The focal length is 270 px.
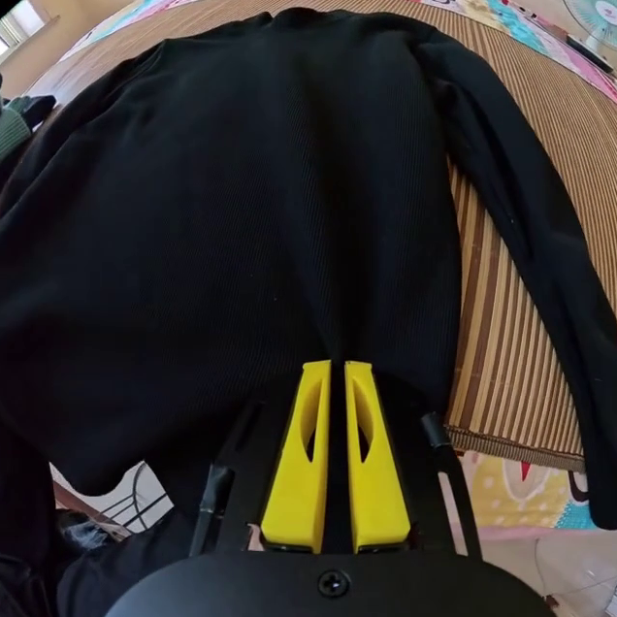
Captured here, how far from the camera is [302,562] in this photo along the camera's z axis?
0.038 meters

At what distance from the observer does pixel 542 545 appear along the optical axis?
133 mm

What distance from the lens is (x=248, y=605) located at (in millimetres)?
29

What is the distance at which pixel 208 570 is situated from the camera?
3.6 centimetres

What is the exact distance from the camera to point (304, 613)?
2.8 centimetres

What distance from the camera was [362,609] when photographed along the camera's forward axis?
1.09 inches

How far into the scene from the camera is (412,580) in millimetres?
31

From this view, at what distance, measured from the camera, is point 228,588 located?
0.033 metres

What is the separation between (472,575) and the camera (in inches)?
1.15

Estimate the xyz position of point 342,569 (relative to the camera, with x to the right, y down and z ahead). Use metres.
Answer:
(0.006, 0.049, 0.036)
